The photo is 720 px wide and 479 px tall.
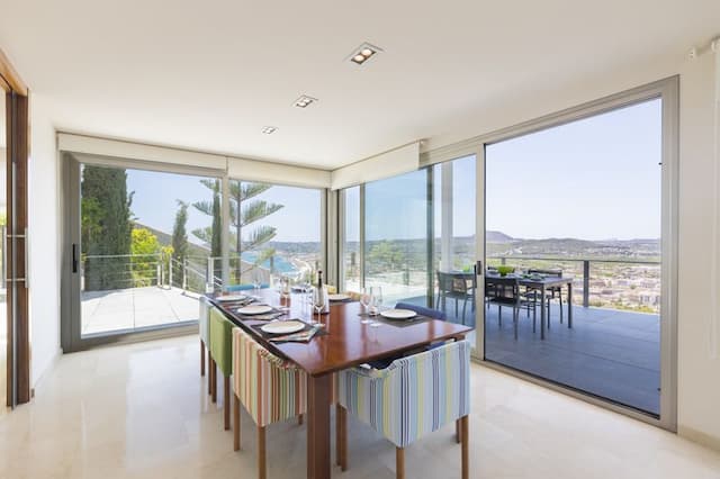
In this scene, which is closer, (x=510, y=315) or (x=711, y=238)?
(x=711, y=238)

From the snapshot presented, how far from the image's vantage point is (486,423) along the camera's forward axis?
227 cm

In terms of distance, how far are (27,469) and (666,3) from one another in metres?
4.14

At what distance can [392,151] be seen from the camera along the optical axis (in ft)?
14.2

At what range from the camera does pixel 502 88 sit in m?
2.59

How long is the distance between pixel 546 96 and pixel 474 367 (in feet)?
8.47

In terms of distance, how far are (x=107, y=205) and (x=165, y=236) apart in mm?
729

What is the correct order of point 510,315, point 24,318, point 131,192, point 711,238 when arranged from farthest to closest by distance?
1. point 510,315
2. point 131,192
3. point 24,318
4. point 711,238

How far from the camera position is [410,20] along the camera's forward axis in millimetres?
1787

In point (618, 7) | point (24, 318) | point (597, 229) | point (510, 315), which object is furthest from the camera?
point (510, 315)

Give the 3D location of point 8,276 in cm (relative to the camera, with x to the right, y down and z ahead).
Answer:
(-261, 27, 244)

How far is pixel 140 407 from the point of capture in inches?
98.0

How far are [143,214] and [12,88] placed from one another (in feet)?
6.55

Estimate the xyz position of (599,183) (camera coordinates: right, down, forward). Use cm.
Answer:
(253, -59, 348)

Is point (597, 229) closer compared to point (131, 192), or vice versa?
point (597, 229)

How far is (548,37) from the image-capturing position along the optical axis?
1.92 m

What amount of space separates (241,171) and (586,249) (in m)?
4.62

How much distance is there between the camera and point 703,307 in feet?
6.73

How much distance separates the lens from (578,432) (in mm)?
2164

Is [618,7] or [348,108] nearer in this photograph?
[618,7]

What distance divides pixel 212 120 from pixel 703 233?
4008 mm

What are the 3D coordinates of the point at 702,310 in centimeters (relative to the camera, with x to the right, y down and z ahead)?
(215, 45, 206)

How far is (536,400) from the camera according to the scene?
2.60 m
